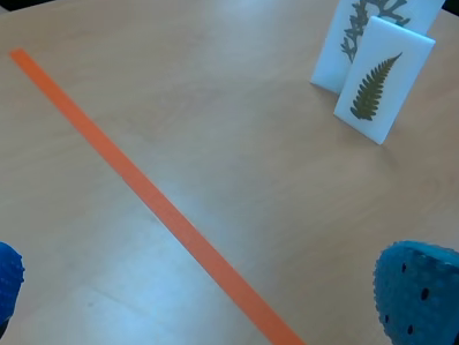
Prompt: Where along the depth axis is the lobed-leaf card at x=384, y=0, counting from the camera? Say it as you would aloud.
Response: forty-four centimetres

Prompt: Before I do anything, I need to know how wide the fern card at x=378, y=76 is. Say it as you would aloud.
Response: six centimetres

Prompt: How far is the fern card at x=378, y=76 from me, looking through this camera? Say it as you would aloud.
Response: forty-four centimetres

Prompt: From end to end, how long is the fern card at x=378, y=76? Say it as you would aloud.
Response: ten centimetres

